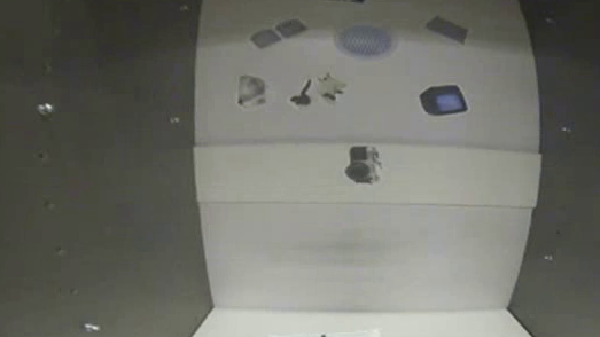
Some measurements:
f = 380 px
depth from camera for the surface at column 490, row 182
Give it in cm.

~37.2 centimetres.

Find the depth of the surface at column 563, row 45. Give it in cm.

~28.3 centimetres.

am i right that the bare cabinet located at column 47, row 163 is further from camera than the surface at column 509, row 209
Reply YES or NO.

NO.

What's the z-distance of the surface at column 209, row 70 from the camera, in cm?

~40.8 centimetres.

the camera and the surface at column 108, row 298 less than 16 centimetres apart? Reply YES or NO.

NO.

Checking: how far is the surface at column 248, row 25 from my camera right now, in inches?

~15.8 inches.

